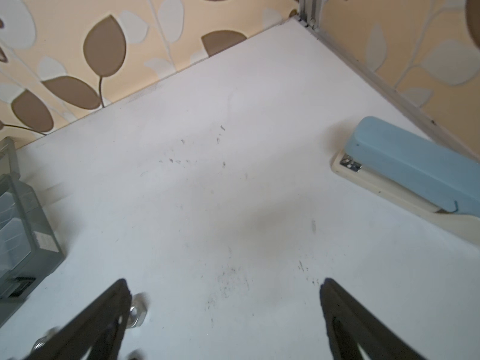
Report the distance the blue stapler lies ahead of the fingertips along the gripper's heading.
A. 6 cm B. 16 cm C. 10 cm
C
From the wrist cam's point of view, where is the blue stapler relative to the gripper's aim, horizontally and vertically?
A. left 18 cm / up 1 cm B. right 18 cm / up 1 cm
B
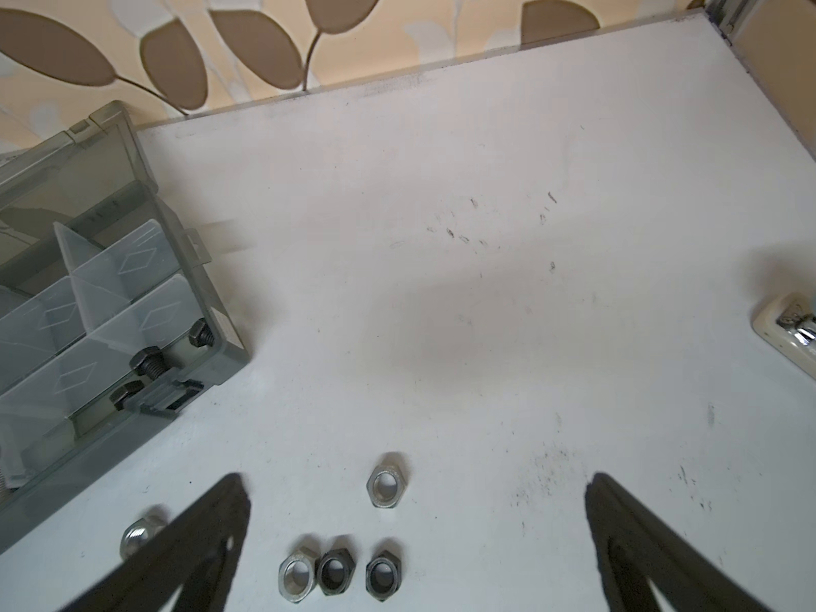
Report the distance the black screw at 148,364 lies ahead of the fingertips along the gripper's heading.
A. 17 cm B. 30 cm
A
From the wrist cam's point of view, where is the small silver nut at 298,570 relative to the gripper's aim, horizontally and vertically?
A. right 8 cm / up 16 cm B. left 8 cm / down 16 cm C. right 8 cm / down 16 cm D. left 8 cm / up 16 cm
B
